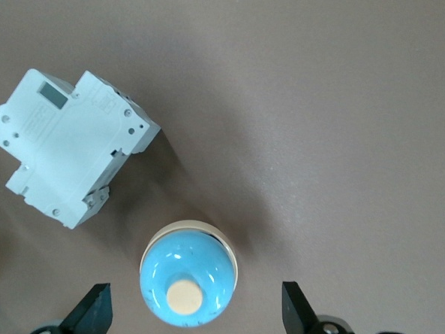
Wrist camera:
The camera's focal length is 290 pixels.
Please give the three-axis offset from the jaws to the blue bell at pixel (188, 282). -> Left 4 millimeters, up 5 millimeters, back 4 millimeters.
